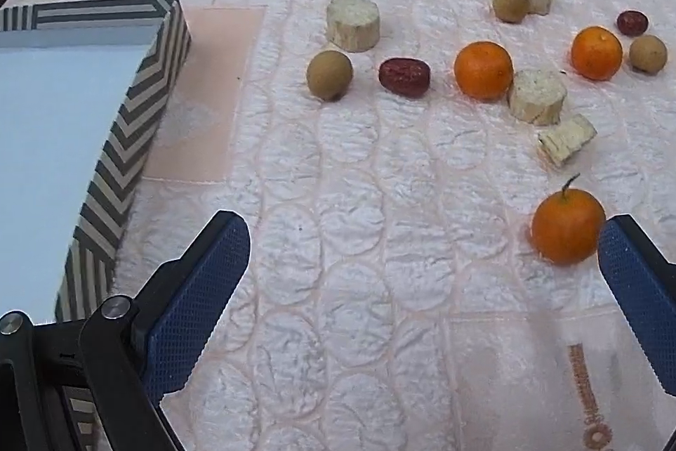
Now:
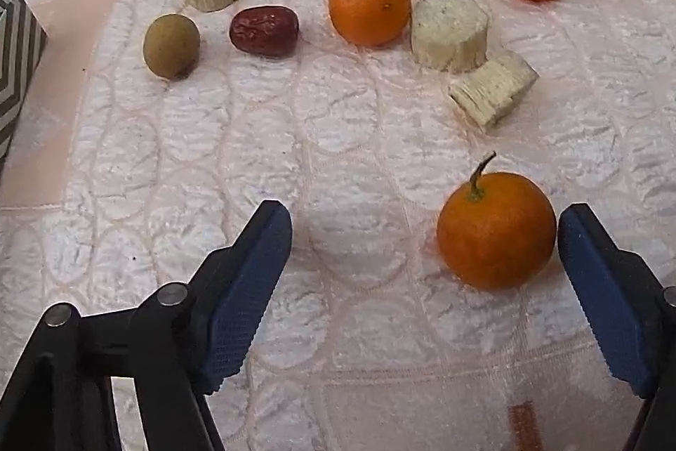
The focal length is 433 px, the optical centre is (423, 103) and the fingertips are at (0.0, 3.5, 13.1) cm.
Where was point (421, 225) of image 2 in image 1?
[515, 222]
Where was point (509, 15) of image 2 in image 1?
[575, 89]
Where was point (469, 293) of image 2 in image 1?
[546, 267]
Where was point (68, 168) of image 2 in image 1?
[231, 155]
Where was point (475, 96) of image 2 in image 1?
[557, 142]
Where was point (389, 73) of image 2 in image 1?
[493, 120]
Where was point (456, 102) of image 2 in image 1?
[542, 145]
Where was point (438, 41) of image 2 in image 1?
[533, 102]
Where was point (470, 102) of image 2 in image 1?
[553, 146]
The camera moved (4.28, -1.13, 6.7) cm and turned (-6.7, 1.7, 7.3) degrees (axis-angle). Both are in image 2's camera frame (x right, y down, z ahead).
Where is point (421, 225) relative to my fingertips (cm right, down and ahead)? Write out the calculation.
Match in image 1: (515, 222)
Lens distortion: too large to triangulate
Depth by eye ≈ 12.9 cm
Right of the camera = (x - centre x) · depth / focal length = (421 - 423) · 12.9 / 433 = -0.1 cm
Down from the camera = (y - centre y) · depth / focal length = (225 - 103) · 12.9 / 433 = 3.6 cm
From the fingertips = (right, down, depth) - fingertips = (-0.1, 3.6, 12.9) - (0.0, 3.5, 13.1) = (-0.1, 0.1, -0.2) cm
Between the fingers? yes
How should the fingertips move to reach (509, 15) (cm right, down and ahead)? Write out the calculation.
Match in image 1: (575, 89)
Lens distortion: too large to triangulate
Depth by eye ≈ 18.6 cm
Right of the camera ≈ 3.8 cm
Down from the camera ≈ -3.9 cm
From the fingertips = (right, down, depth) - fingertips = (3.8, -3.9, 18.6) - (0.0, 3.5, 13.1) = (3.8, -7.4, 5.5) cm
Between the fingers? no
